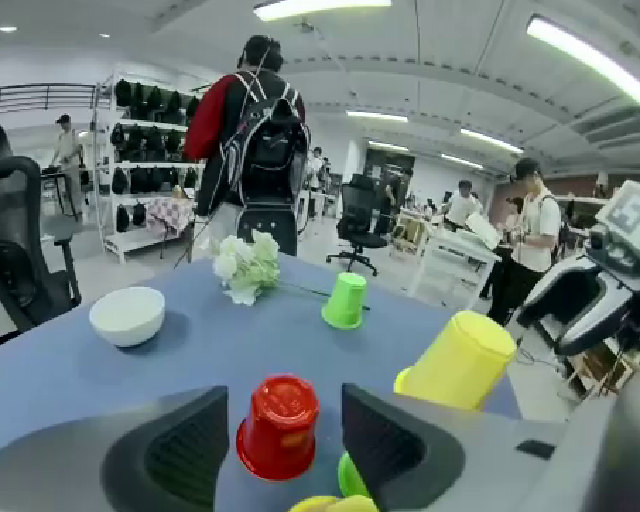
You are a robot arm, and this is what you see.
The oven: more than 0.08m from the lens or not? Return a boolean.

no oven in this image

